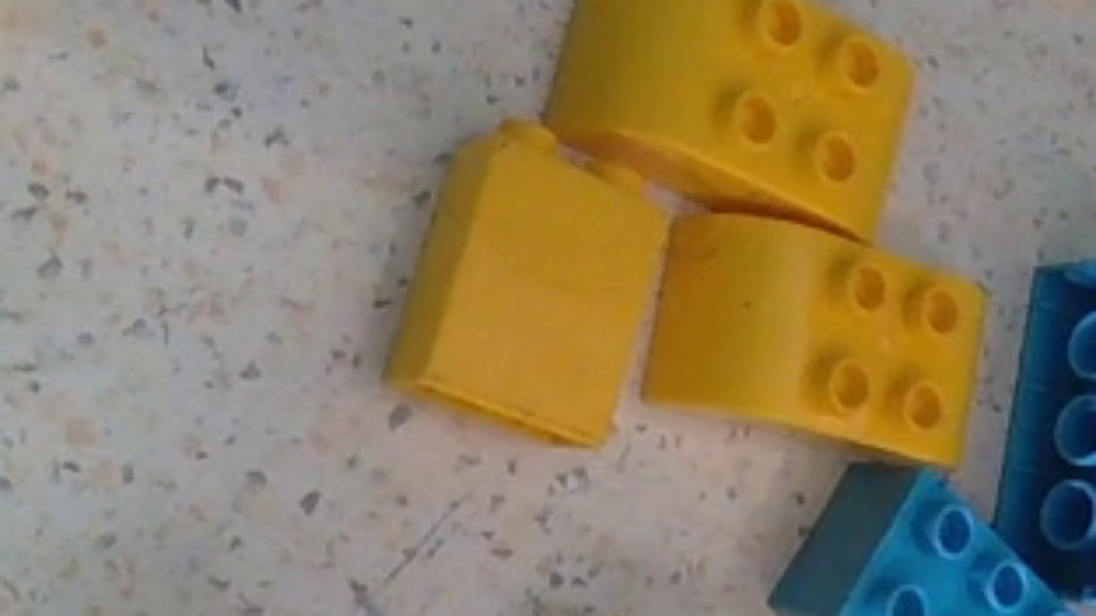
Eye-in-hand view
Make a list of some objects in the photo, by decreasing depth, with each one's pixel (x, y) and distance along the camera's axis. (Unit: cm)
yellow toy brick: [814, 330], 21.6 cm
yellow toy brick: [533, 288], 19.8 cm

